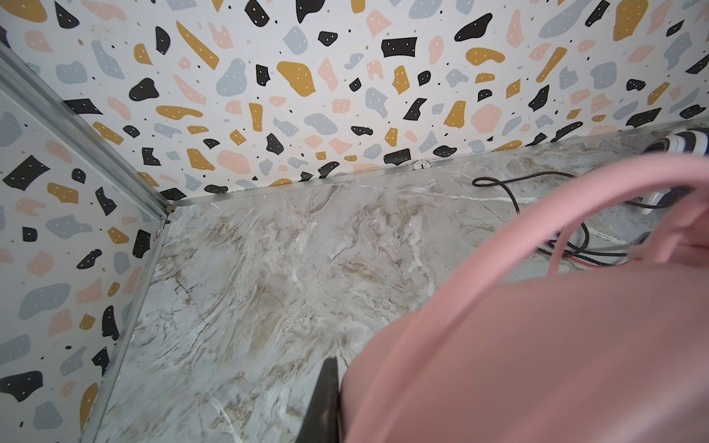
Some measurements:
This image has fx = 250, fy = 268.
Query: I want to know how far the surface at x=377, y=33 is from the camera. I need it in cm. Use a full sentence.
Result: The surface at x=377, y=33 appears at a camera distance of 35.5 cm.
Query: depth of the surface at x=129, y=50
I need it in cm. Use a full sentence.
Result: The distance from the camera to the surface at x=129, y=50 is 33.9 cm.
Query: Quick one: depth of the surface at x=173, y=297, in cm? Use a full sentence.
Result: In camera coordinates, the surface at x=173, y=297 has a depth of 41.9 cm.
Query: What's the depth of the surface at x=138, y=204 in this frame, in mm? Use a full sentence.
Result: The distance from the camera to the surface at x=138, y=204 is 512 mm.
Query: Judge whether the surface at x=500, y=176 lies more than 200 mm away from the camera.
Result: yes
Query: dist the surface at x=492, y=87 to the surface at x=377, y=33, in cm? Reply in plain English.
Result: Straight-line distance, the surface at x=492, y=87 to the surface at x=377, y=33: 22.4 cm.
